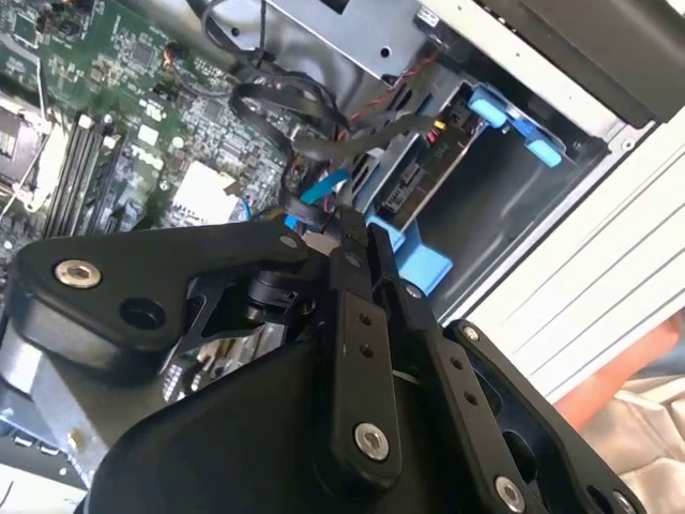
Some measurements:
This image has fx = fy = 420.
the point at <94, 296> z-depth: 0.07 meters
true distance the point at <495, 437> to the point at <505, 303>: 0.38 meters
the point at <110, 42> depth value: 0.29 meters
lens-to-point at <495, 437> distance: 0.08 meters
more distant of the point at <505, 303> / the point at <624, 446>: the point at <624, 446>
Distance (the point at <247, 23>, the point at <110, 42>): 0.10 meters
